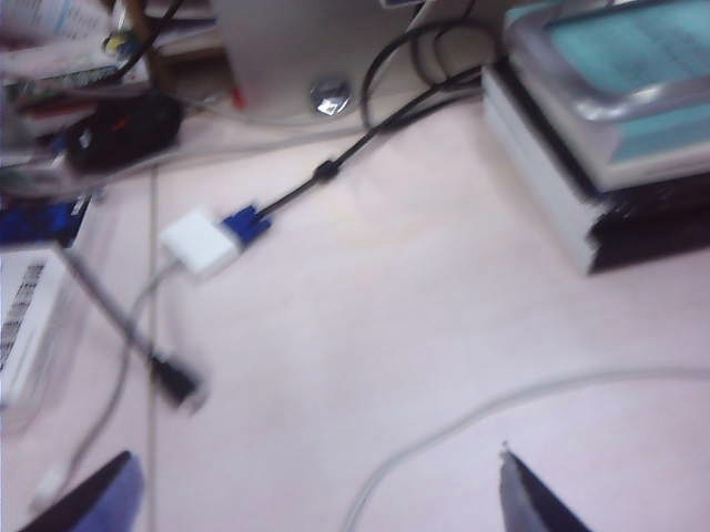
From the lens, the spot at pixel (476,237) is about 41.0cm away.
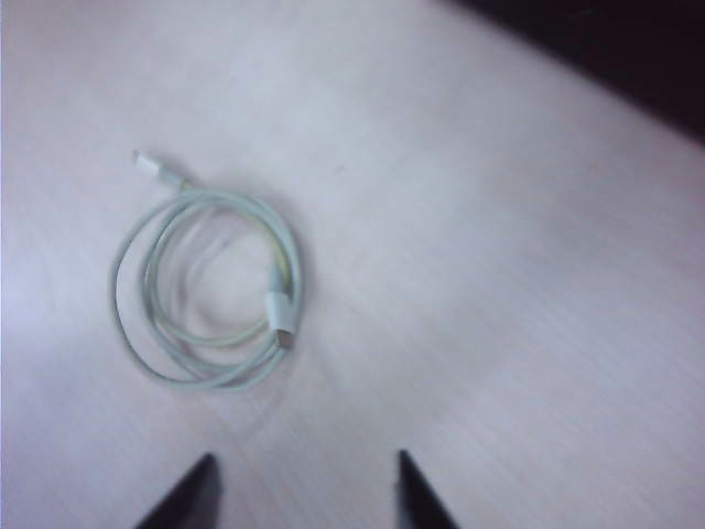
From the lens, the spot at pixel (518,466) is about 17.2cm away.
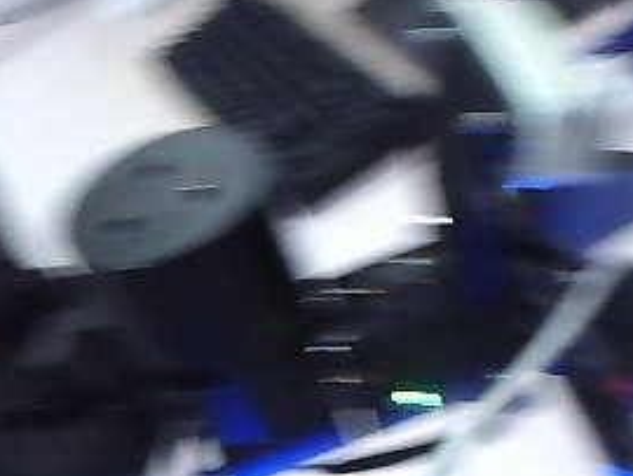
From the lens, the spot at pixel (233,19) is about 113.7cm away.
